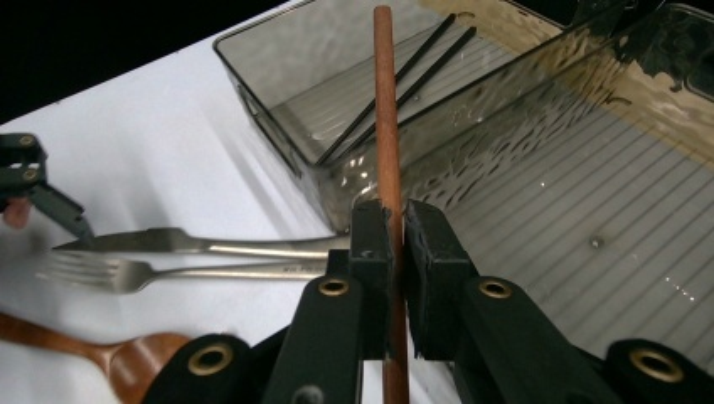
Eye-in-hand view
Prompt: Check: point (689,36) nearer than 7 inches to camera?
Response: No.

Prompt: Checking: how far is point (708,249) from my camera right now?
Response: 8.7 inches.

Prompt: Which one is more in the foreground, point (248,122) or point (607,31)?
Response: Point (607,31).

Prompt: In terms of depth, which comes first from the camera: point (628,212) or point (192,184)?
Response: Point (628,212).

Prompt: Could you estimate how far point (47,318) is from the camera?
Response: 9.4 inches.

